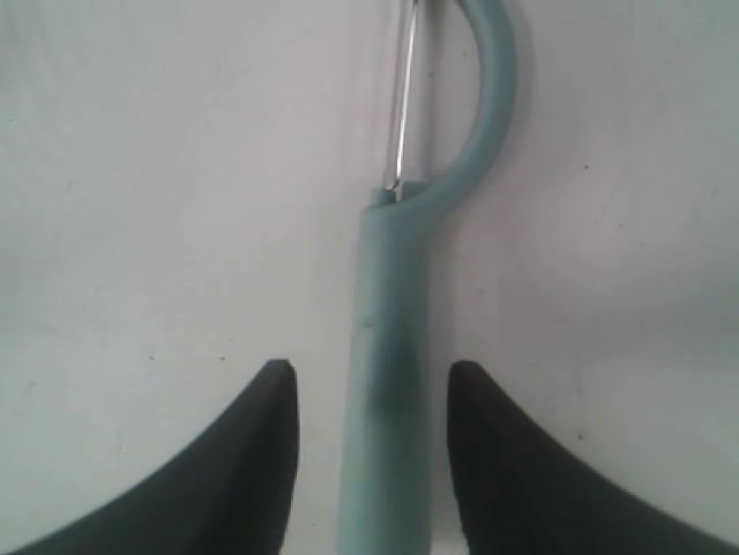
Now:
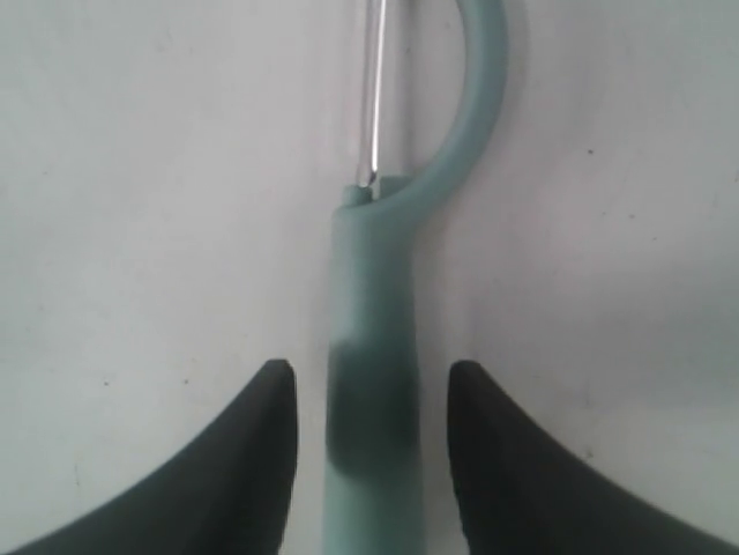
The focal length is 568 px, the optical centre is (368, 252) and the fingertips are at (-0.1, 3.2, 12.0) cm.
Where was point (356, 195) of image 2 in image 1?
[381, 197]
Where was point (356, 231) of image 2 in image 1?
[380, 228]
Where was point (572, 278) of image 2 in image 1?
[569, 276]
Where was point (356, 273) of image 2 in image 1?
[379, 264]
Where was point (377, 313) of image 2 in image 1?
[396, 301]
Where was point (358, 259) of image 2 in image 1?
[382, 252]
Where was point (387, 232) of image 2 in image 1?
[407, 230]
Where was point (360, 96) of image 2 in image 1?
[389, 111]
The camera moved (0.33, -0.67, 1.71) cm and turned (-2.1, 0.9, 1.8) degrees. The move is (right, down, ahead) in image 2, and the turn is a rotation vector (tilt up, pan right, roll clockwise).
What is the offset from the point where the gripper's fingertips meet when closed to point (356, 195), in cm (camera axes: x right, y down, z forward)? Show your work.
Same point in image 1: (381, 197)
Lens distortion: small, but the shift is too small to rely on once the turn is undone
Depth by eye ≈ 12.2 cm
Right of the camera = (x - centre x) × depth / focal length = (356 - 368) × 12.2 / 568 = -0.3 cm
Down from the camera = (y - centre y) × depth / focal length = (195 - 252) × 12.2 / 568 = -1.2 cm
From the fingertips = (right, down, depth) - fingertips = (-0.3, -1.2, 12.2) - (-0.1, 3.2, 12.0) = (-0.2, -4.4, 0.2) cm
Would the fingertips close on that exact spot? no
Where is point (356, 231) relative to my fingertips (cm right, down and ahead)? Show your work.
Same point in image 1: (380, 228)
Lens distortion: small
Corrected for the turn = (380, 228) rotated by (2.1, -0.9, -1.8) degrees = (370, 207)
Parallax in y = 207 - 231 = -24 px
Pixels from centre = 207 - 252 = -45 px
Depth = (focal length × move down - pixels from centre × move ahead) / parallax = (568 × (-0.67) - (-45) × 1.71) / (-24) = (-380.56 - (-76.95)) / (-24) = -303.61 / (-24) = 12.7 cm
Right of the camera = (x - centre x) × depth / focal length = (356 - 368) × 12.7 / 568 = -0.3 cm
Down from the camera = (y - centre y) × depth / focal length = (231 - 252) × 12.7 / 568 = -0.5 cm
From the fingertips = (right, down, depth) - fingertips = (-0.3, -0.5, 12.7) - (-0.1, 3.2, 12.0) = (-0.2, -3.7, 0.7) cm
Would the fingertips close on that exact spot? no
